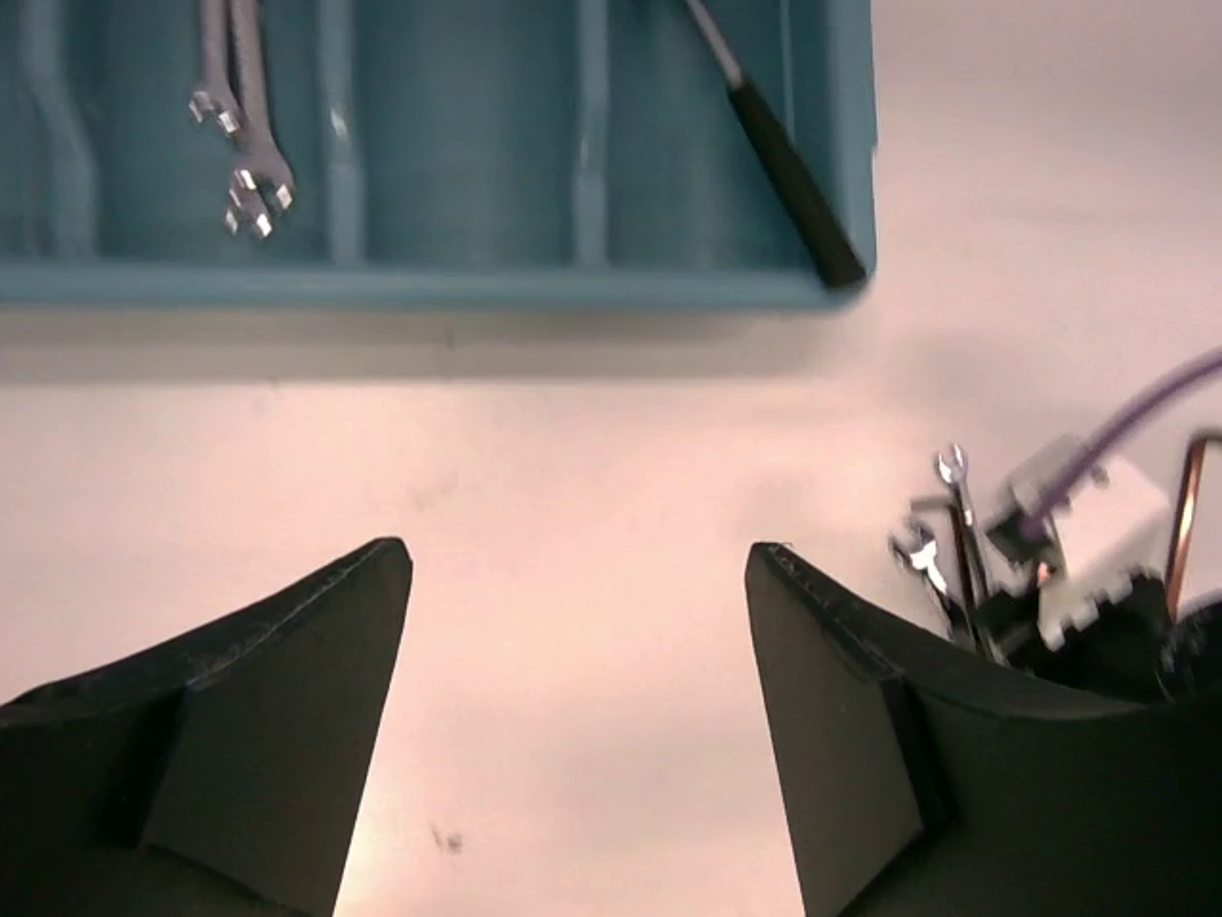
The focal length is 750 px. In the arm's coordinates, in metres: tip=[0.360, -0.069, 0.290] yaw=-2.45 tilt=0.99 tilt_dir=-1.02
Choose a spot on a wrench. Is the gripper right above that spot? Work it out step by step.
Wrench: pixel (260, 167)
Spot straight below the gripper: (496, 544)
Offset right in the picture ≈ -0.127 m
Offset up in the picture ≈ 0.196 m
Picture right, in the arm's axes = (cos(yaw), sin(yaw)) = (cos(-2.45), sin(-2.45)) = (-0.770, -0.638)
Picture up, in the arm's axes = (-sin(yaw), cos(yaw)) = (0.638, -0.770)
Move = offset right × picture right + offset up × picture up = -0.127 × (-0.770, -0.638) + 0.196 × (0.638, -0.770) = (0.223, -0.070) m
New position = tip + move = (0.360, -0.069) + (0.223, -0.070) = (0.583, -0.139) m
Length of the move = √(0.223² + (-0.070)²) = 0.234 m
Lined up (within 0.02 m)? 0.234 ≥ 0.02, so no
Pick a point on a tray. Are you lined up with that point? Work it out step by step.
Tray: pixel (489, 151)
Spot straight below the gripper: (496, 544)
Offset right in the picture ≈ -0.008 m
Offset up in the picture ≈ 0.214 m
Picture right, in the arm's axes = (cos(yaw), sin(yaw)) = (cos(-2.45), sin(-2.45)) = (-0.770, -0.638)
Picture up, in the arm's axes = (-sin(yaw), cos(yaw)) = (0.638, -0.770)
Move = offset right × picture right + offset up × picture up = -0.008 × (-0.770, -0.638) + 0.214 × (0.638, -0.770) = (0.143, -0.160) m
New position = tip + move = (0.360, -0.069) + (0.143, -0.160) = (0.503, -0.229) m
Length of the move = √(0.143² + (-0.160)²) = 0.215 m
Lined up (within 0.02 m)? 0.215 ≥ 0.02, so no
